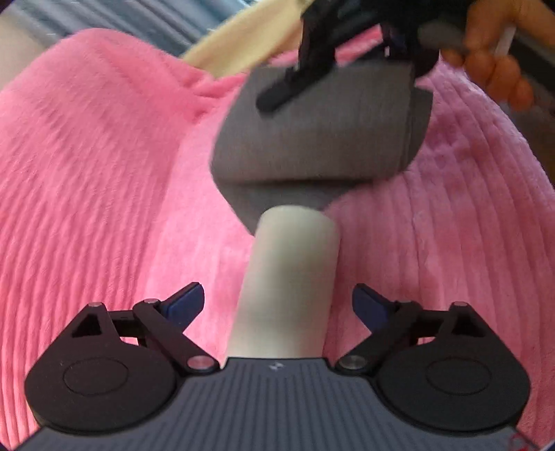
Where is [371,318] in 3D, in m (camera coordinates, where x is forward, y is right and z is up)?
(0.114, 0.044, -0.038)

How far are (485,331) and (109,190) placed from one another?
1.393 feet

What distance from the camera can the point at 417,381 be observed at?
0.051 metres

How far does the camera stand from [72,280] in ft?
0.909

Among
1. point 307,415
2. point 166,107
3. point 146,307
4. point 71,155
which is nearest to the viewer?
point 307,415

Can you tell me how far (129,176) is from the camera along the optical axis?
35.4cm

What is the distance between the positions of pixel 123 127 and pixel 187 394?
42.4 centimetres

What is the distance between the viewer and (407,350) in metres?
0.063

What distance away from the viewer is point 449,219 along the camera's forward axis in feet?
0.608

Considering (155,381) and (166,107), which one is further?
(166,107)

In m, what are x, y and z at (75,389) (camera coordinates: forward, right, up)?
(0.042, -0.050, -0.038)

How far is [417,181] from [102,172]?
0.401 meters

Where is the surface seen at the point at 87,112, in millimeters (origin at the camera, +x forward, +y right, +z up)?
(290, -288, 189)

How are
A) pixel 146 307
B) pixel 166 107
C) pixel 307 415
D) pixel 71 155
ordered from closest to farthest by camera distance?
pixel 307 415
pixel 146 307
pixel 71 155
pixel 166 107

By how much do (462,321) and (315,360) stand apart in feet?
0.196

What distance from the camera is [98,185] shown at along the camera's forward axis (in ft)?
1.027

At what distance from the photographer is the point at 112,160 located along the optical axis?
13.01 inches

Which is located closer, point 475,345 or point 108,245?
point 475,345

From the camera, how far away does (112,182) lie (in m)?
0.330

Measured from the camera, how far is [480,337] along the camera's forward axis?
6.1 cm

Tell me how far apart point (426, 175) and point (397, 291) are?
0.110 m

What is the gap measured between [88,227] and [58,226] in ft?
0.155

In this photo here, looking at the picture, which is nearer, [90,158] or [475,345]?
[475,345]
